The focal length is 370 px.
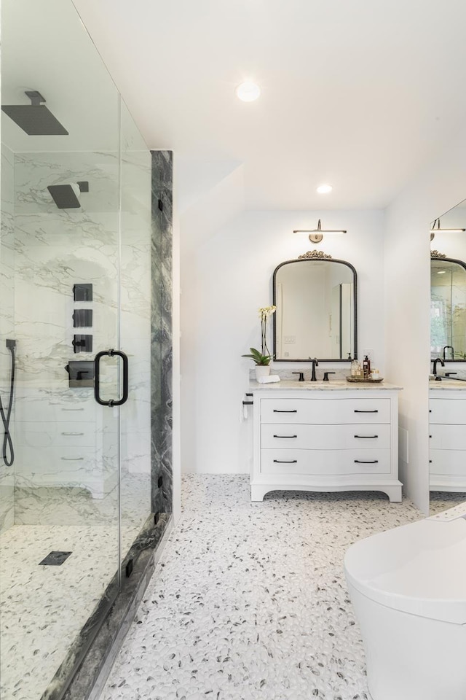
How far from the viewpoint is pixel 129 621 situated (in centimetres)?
151

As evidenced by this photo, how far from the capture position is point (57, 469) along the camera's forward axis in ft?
4.62

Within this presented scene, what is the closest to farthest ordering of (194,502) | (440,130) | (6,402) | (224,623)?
(6,402), (224,623), (440,130), (194,502)

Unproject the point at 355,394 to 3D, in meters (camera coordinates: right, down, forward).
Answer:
(0.91, 0.33, 2.75)

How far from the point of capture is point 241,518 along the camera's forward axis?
249 cm

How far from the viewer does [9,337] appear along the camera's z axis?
3.89 feet

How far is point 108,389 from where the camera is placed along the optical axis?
1654 millimetres

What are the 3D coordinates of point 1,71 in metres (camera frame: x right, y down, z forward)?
(-0.55, -0.66, 0.88)

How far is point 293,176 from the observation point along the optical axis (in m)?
2.67

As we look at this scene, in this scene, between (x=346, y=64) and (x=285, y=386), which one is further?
(x=285, y=386)

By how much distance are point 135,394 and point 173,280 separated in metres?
0.79

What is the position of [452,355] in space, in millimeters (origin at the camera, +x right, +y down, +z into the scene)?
(1350, 34, 2287)

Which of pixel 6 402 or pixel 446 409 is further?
pixel 446 409

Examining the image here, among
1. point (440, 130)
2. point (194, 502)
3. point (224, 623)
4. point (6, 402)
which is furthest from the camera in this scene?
point (194, 502)

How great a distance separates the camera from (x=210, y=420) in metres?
3.29

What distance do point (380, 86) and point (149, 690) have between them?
103 inches

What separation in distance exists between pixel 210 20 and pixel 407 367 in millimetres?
2439

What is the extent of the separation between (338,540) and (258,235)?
8.05 feet

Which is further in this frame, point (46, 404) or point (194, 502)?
point (194, 502)

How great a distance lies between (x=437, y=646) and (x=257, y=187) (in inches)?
109

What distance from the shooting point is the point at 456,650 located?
1070mm

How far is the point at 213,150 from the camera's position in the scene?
7.70ft

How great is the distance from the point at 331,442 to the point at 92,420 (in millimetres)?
1815
